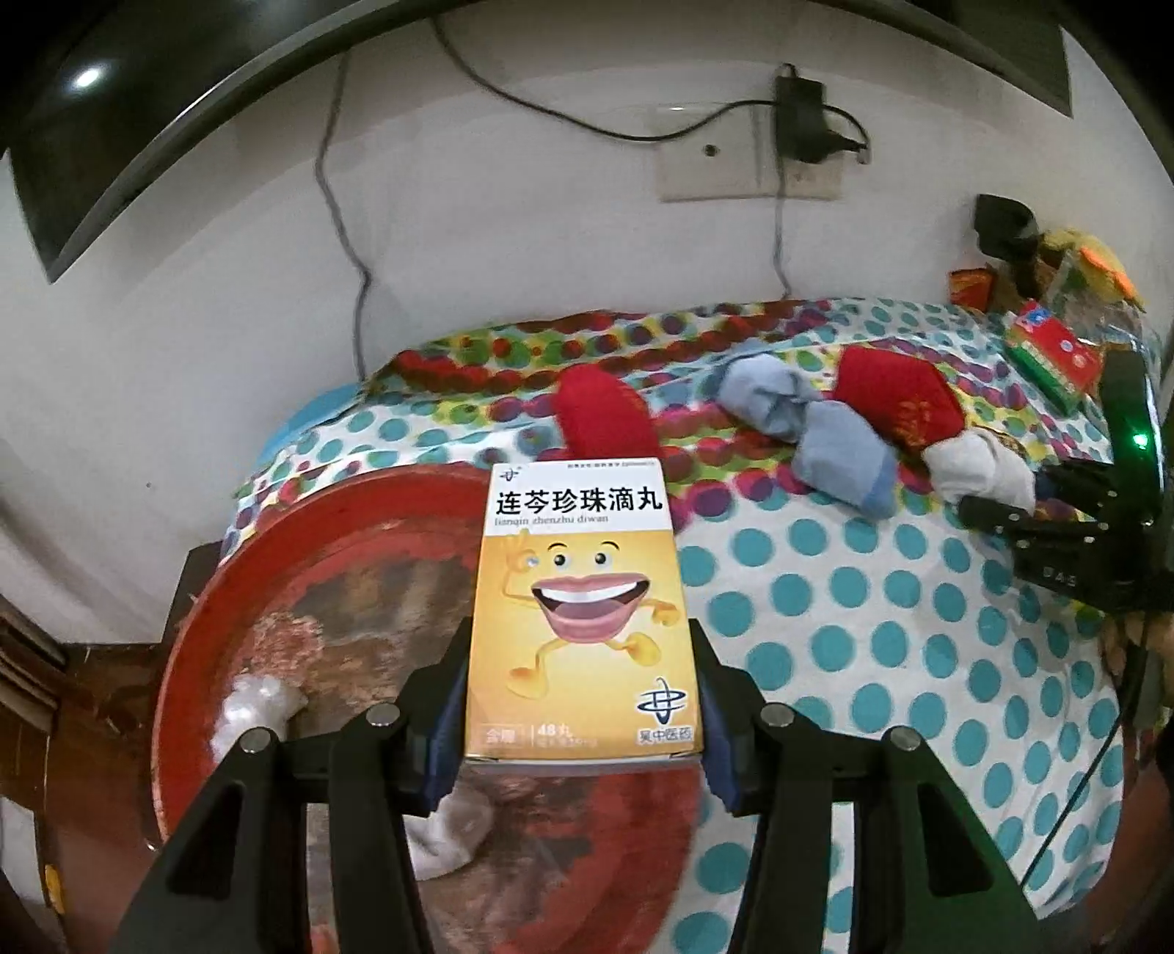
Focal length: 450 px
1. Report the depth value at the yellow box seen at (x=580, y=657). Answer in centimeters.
~9.3 centimeters
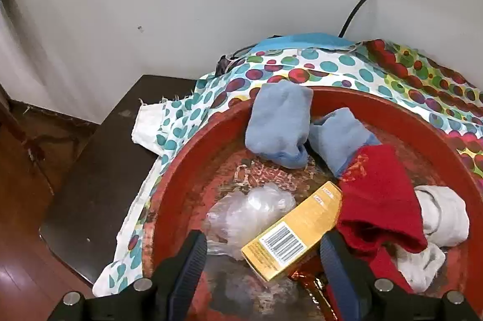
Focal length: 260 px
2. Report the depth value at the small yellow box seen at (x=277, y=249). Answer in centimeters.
~16.5 centimeters
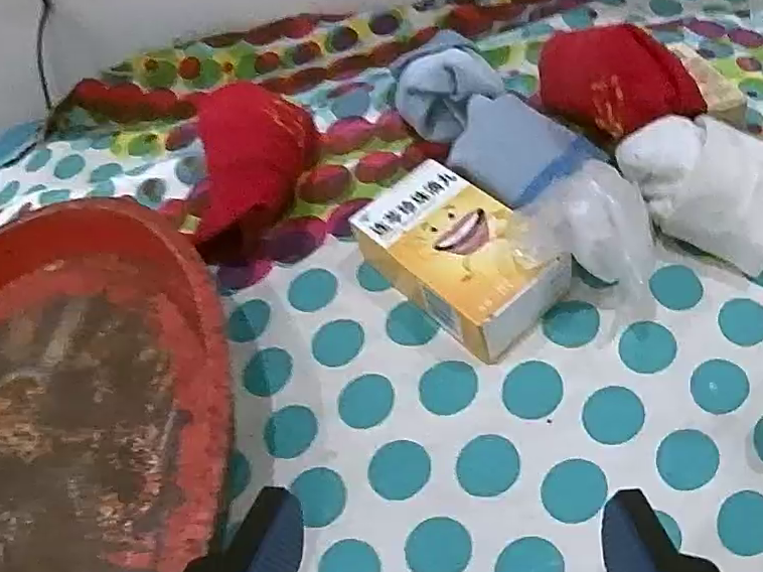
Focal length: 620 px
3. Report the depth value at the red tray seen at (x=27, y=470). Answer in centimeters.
~25.8 centimeters
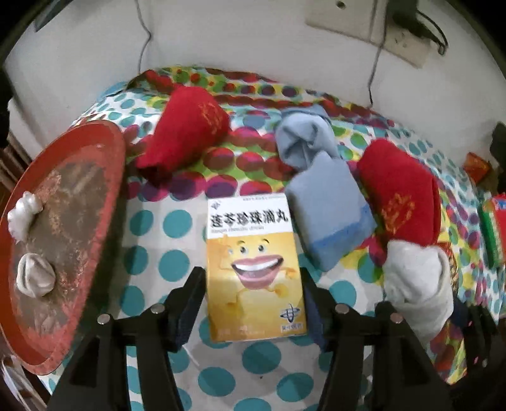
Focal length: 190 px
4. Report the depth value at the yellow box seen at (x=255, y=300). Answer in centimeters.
~9.2 centimeters
